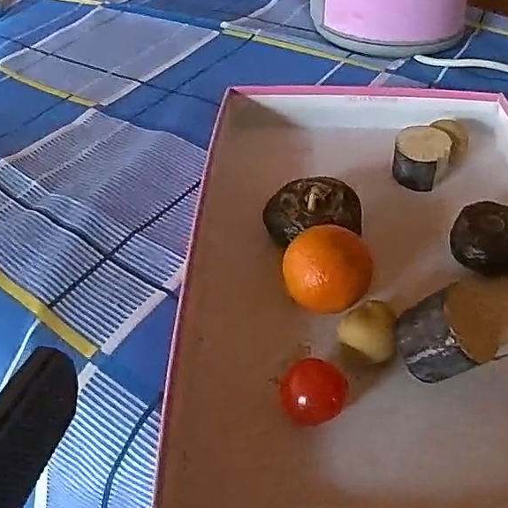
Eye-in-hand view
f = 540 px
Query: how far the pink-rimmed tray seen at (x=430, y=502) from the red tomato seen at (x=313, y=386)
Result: Approximately 6 cm.
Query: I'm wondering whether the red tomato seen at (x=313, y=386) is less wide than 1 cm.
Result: No
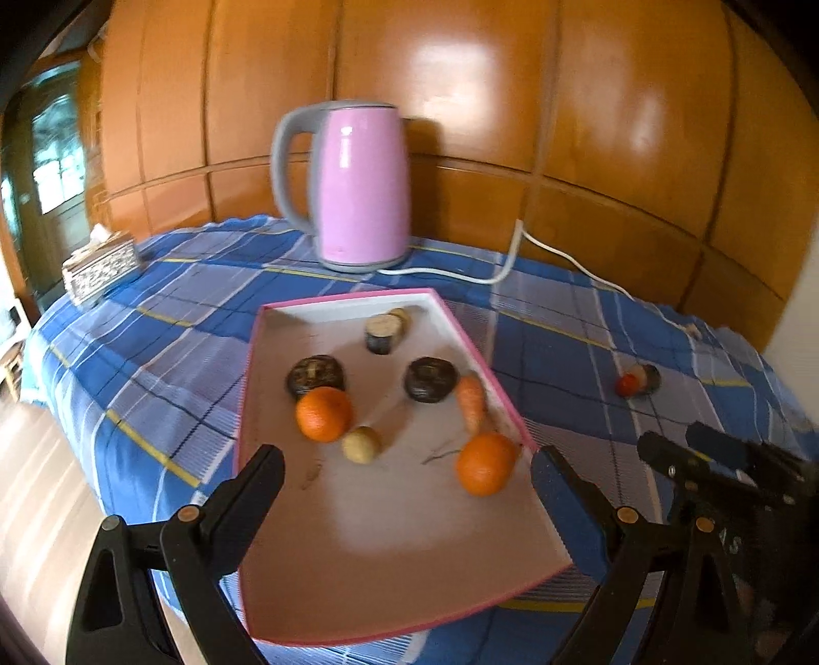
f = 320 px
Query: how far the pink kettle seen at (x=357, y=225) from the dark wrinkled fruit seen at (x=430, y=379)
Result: Approximately 25 cm.
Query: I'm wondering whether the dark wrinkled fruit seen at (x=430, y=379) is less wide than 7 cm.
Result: Yes
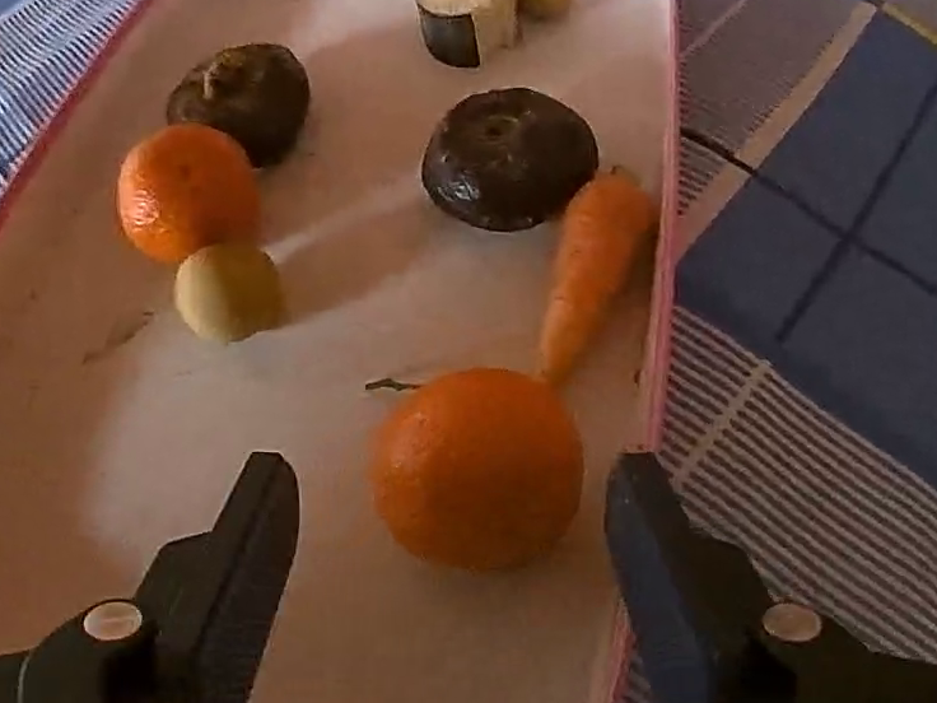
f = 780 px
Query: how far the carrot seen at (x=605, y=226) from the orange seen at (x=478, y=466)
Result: Approximately 7 cm.
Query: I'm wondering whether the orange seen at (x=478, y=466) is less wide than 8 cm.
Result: Yes
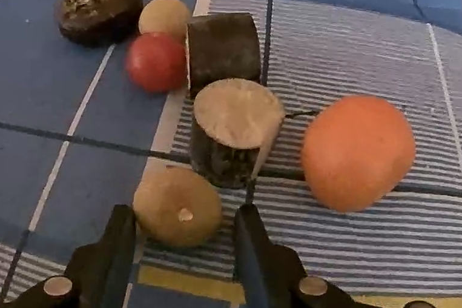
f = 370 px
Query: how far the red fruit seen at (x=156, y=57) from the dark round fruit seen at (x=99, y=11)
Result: Approximately 4 cm.
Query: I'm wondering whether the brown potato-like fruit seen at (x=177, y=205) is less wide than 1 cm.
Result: No
